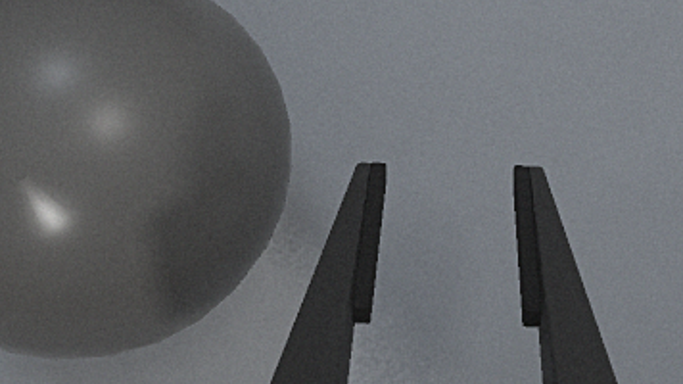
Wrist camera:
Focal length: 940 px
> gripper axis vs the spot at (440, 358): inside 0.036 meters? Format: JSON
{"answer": false}
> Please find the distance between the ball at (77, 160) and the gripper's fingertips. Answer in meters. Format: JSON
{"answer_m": 0.057}
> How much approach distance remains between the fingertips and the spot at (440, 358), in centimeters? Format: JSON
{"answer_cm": 1.3}
